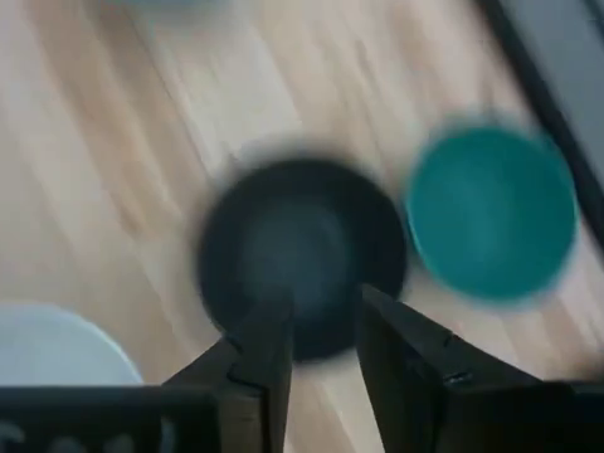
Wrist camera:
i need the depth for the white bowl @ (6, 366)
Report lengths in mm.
273 mm
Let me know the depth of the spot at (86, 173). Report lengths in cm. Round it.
30 cm
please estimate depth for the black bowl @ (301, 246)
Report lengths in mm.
333 mm
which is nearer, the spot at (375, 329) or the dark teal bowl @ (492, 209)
The spot at (375, 329)
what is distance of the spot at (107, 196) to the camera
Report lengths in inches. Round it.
12 in
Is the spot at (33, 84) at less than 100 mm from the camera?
No
